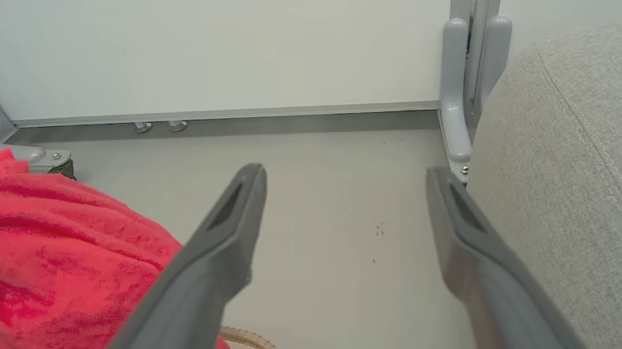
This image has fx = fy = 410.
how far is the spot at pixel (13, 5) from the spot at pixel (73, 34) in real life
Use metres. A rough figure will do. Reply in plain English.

The actual distance between the spot at pixel (73, 34) and the spot at pixel (13, 5) is close to 0.11 metres.

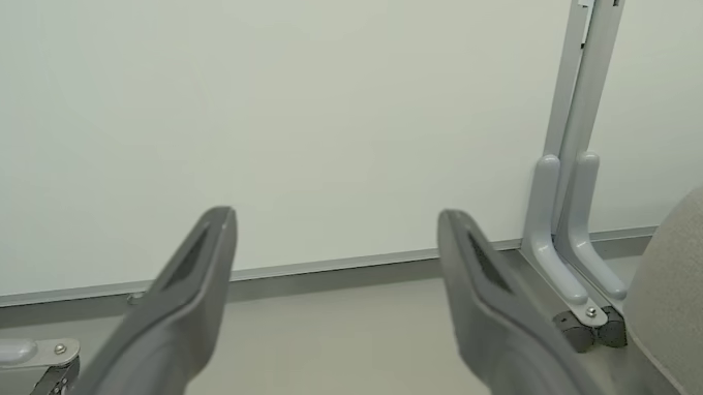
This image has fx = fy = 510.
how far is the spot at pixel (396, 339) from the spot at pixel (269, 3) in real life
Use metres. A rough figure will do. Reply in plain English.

The actual distance between the spot at pixel (269, 3) and the spot at pixel (396, 339) is close to 0.52 metres.

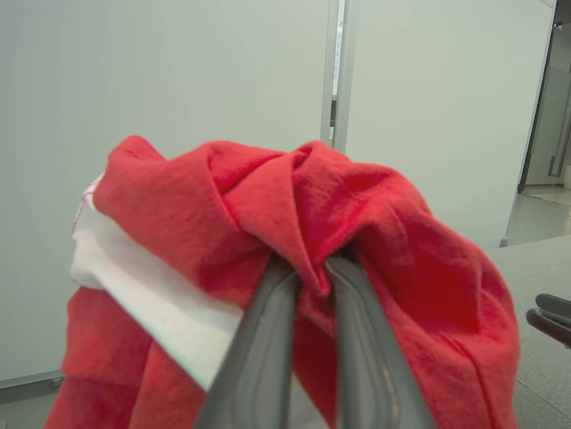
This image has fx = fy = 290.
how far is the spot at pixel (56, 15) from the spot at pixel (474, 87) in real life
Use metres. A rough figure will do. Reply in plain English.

The actual distance between the spot at pixel (474, 87) and the spot at pixel (56, 15) is close to 1.22 metres.

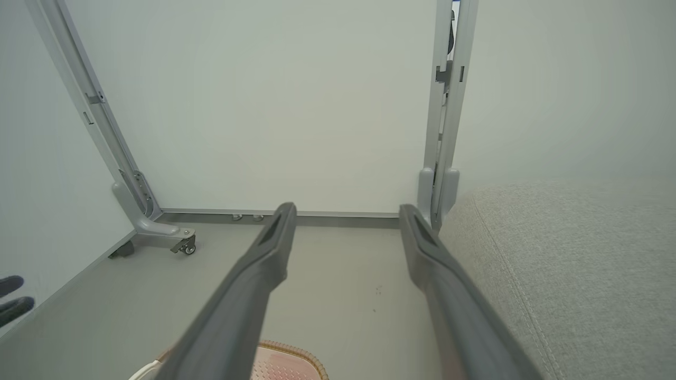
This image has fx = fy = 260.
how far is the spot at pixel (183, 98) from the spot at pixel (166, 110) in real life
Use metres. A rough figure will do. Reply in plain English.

The actual distance between the spot at pixel (166, 110) and the spot at pixel (183, 98) is close to 0.08 metres.

